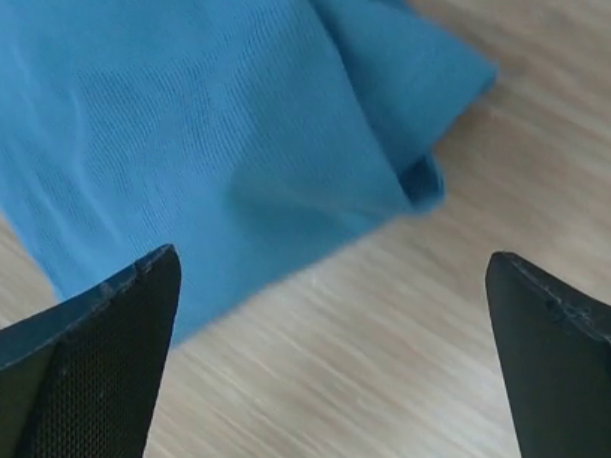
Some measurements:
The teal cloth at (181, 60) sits 0.087 m from the gripper's fingertips.
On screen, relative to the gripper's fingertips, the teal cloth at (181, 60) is higher.
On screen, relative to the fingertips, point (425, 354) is lower.
